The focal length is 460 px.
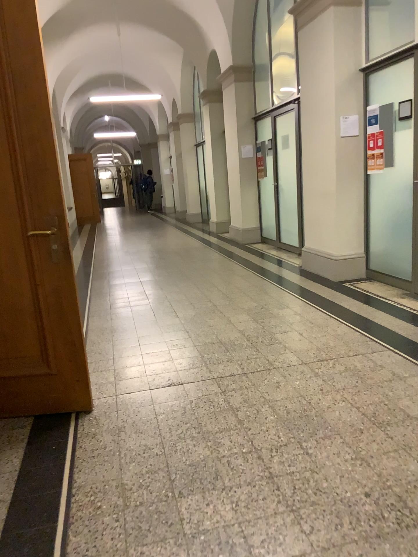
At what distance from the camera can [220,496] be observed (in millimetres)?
1796

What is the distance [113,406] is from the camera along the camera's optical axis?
101 inches

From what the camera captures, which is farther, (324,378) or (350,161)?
(350,161)

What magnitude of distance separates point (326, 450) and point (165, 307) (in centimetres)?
266

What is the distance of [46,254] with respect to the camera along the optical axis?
234cm

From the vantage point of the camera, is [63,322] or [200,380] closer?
[63,322]

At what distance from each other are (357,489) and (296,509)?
0.27 metres

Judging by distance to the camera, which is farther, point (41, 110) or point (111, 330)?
point (111, 330)

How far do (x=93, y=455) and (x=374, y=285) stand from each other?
3.44m

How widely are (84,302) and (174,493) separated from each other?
3.15 meters

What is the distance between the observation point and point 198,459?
2.04 meters

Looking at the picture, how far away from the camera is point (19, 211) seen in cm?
233

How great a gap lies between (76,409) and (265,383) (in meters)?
1.09

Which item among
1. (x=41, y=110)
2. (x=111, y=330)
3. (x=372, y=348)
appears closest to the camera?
(x=41, y=110)

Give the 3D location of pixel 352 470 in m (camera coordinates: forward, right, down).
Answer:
(1.90, 0.59, 0.81)

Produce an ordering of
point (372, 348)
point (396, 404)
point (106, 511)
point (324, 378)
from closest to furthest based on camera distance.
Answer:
point (106, 511) < point (396, 404) < point (324, 378) < point (372, 348)

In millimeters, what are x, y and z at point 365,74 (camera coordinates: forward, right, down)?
(4680, 1598, -2012)

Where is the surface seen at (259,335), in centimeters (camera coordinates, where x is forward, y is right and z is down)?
(360, 40, 49)

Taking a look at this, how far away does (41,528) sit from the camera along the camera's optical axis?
5.57 feet

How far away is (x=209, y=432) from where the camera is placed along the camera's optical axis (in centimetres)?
225

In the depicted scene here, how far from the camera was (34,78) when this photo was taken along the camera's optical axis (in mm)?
2176

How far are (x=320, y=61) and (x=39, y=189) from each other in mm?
3683

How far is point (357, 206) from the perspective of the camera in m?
4.97
